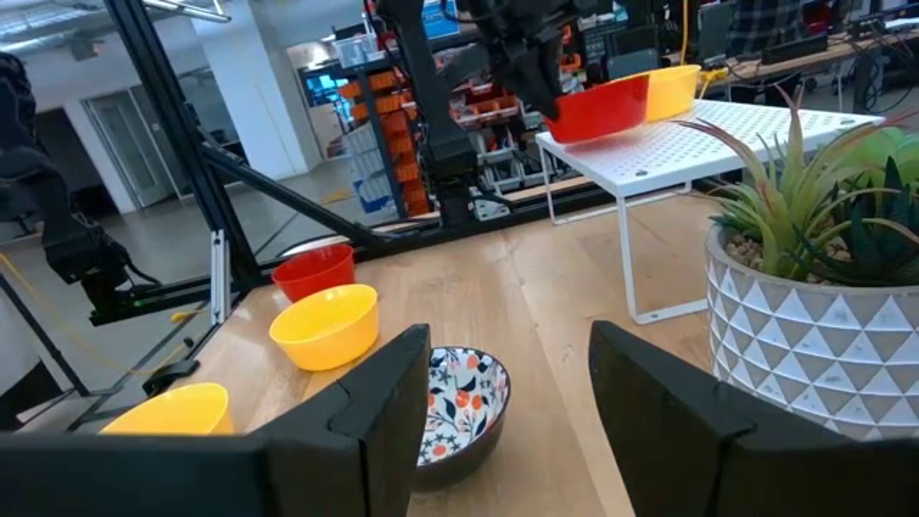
Q: Let's figure out how wide the red bowl seen at (600, 112) is.
A: 2 inches B: 1 inch
A: A
Q: real length of the red bowl seen at (600, 112)?
A: 2 inches B: 10 inches C: 6 inches D: 4 inches
A: D
Q: How far is the red bowl seen at (600, 112) from the potted plant seen at (812, 244)?
A: 11 inches B: 51 inches C: 24 inches D: 5 inches
A: A
Q: I'm trying to figure out if the potted plant seen at (812, 244) or the floral bowl seen at (467, 375) is closer to the camera. Which?
A: the potted plant B: the floral bowl
A: A
